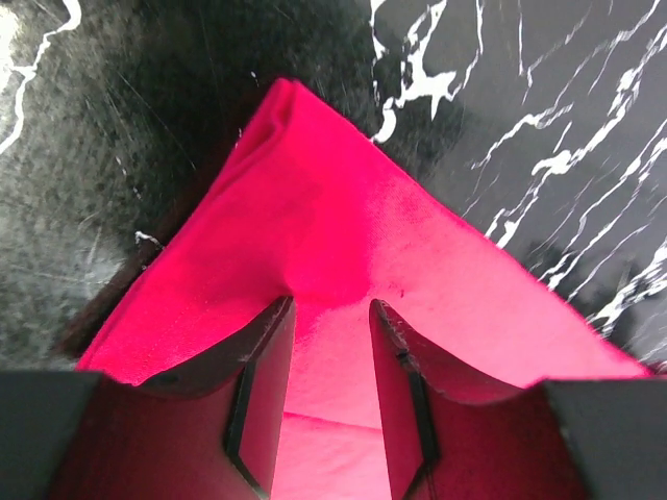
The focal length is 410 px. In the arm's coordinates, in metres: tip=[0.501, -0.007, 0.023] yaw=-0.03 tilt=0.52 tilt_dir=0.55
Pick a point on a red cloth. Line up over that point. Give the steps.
Red cloth: pixel (309, 216)
Spot straight below the gripper: (322, 296)
Gap right in the picture ≈ -0.005 m
Gap up in the picture ≈ 0.037 m
Picture right, in the arm's axes = (cos(yaw), sin(yaw)) = (cos(-0.03), sin(-0.03)) = (1.000, -0.030)
Picture up, in the arm's axes = (-sin(yaw), cos(yaw)) = (0.030, 1.000)
Move = gap right × picture right + gap up × picture up = -0.005 × (1.000, -0.030) + 0.037 × (0.030, 1.000) = (-0.004, 0.037) m
Goal = tip + move = (0.501, -0.007) + (-0.004, 0.037) = (0.497, 0.030) m
Distance to move = √((-0.004)² + 0.037²) = 0.037 m
Lined up before moving (within 0.02 m)? 0.037 ≥ 0.02, so no
